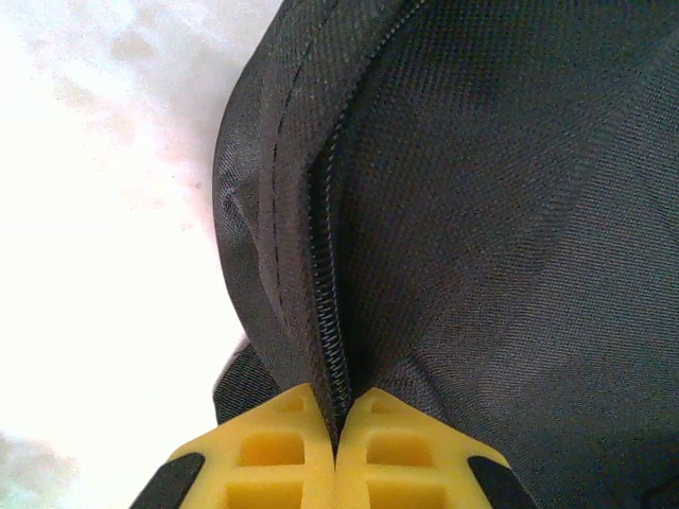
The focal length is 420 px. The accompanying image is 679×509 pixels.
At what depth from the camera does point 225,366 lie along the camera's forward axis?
194 mm

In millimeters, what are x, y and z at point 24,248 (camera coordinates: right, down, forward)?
(-117, -4, 157)

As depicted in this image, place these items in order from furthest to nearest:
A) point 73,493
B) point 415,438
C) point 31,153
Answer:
point 73,493 > point 31,153 > point 415,438

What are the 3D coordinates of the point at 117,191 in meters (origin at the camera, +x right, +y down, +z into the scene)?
(-0.084, -0.026, 0.163)

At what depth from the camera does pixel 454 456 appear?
64mm

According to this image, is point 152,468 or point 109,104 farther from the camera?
point 152,468

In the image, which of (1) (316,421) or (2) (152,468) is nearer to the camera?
(1) (316,421)

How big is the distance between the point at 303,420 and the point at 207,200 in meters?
0.122

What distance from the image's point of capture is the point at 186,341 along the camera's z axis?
0.186m

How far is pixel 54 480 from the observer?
0.182 m

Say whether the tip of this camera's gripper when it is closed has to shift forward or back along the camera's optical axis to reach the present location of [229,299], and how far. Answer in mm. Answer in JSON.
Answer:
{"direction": "forward", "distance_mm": 93}

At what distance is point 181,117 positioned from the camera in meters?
0.164

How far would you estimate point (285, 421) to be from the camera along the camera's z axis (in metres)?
0.074

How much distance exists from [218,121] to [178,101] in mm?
16

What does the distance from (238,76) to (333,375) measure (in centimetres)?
13.6

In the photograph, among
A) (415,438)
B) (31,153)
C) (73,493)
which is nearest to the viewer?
(415,438)

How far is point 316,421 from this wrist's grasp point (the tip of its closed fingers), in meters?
0.020

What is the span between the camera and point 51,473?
18.1 centimetres

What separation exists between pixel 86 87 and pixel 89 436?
0.146 m

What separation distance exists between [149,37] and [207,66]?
2.2cm

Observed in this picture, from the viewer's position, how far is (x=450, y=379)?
0.183 m

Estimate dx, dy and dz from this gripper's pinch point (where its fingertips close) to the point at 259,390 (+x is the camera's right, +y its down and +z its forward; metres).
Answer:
(-0.034, 0.026, 0.096)

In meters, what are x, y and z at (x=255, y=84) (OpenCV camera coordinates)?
(-0.029, -0.066, 0.157)

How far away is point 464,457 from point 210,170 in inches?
5.72

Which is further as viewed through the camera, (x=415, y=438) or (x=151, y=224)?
(x=151, y=224)

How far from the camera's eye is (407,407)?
80 mm

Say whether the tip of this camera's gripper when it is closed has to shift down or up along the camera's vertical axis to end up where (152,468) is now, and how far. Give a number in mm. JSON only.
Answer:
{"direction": "down", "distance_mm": 65}
